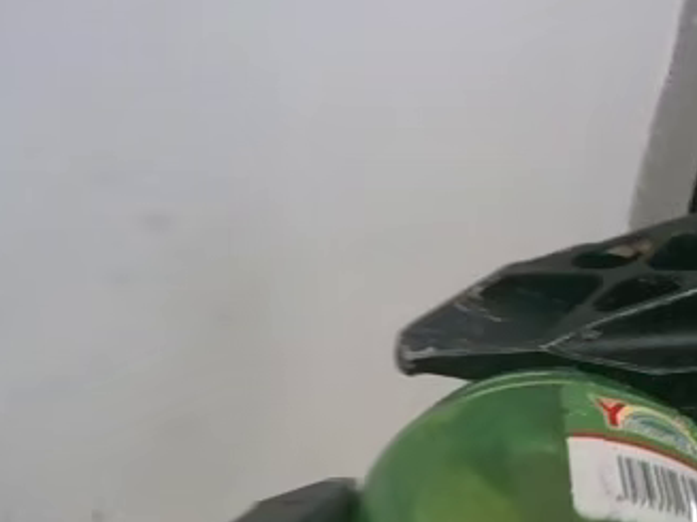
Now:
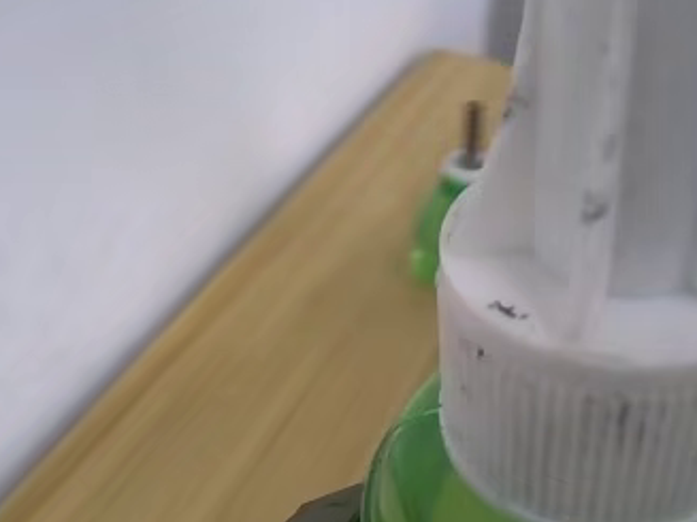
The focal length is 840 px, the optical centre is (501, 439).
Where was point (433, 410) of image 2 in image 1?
moved
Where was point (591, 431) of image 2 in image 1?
moved
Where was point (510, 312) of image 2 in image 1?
moved
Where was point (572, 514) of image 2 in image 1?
moved
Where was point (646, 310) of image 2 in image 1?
moved
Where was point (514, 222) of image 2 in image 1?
moved
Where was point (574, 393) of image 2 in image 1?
moved
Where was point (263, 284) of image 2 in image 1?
out of view
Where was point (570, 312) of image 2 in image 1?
moved
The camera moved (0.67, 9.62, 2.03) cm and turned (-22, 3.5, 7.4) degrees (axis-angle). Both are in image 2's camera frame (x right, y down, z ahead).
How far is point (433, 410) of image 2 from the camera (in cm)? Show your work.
Match in image 1: it moved, so can't triangulate
Estimated depth ≈ 7.3 cm
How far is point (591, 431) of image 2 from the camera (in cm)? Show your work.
Match in image 1: it moved, so can't triangulate
Estimated depth ≈ 5.6 cm
